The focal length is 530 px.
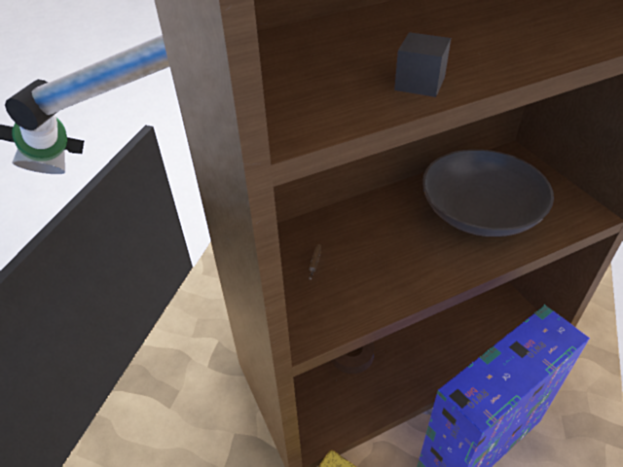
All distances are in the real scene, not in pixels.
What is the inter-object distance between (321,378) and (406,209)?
283mm

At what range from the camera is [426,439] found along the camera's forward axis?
62.3cm

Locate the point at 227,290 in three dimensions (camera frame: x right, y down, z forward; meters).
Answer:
(-0.101, 0.068, 0.629)

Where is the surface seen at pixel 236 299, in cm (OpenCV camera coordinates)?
(-8.3, 7.2, 58.0)

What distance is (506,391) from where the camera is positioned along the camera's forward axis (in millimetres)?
542

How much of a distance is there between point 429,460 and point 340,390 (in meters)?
0.158

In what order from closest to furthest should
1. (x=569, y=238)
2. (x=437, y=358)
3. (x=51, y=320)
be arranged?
1. (x=569, y=238)
2. (x=437, y=358)
3. (x=51, y=320)

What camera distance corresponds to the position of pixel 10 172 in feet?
7.374

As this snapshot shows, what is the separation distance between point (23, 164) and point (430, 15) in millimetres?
834

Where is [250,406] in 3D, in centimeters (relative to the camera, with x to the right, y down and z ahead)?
(-8.8, 24.9, 75.7)

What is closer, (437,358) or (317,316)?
(317,316)

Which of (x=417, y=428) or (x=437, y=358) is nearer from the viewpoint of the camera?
(x=417, y=428)

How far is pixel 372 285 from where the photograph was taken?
0.575 m

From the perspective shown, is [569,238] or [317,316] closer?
[317,316]

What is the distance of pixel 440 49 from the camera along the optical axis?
0.375 meters

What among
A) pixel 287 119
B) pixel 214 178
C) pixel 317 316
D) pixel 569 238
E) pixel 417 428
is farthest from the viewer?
pixel 417 428

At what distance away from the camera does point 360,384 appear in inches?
29.77

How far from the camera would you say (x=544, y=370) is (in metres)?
0.558

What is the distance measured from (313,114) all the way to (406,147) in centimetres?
31.4

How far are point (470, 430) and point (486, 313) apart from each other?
0.338 m

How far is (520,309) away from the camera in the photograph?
842mm

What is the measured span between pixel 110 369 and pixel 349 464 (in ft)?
2.183

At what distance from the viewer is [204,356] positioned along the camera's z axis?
818 millimetres
